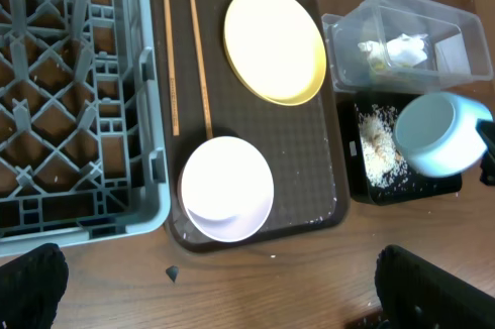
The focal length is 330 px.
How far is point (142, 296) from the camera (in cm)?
36.2
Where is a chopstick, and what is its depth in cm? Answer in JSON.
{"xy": [192, 1], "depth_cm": 44.7}
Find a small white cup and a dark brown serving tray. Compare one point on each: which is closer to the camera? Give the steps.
Small white cup: at (441, 146), depth ≈ 40.0 cm
Dark brown serving tray: at (293, 132), depth ≈ 49.5 cm
Compare the depths: 40.0 < 49.5
Closer to the camera: small white cup
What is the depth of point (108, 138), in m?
0.36
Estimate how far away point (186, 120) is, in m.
0.42
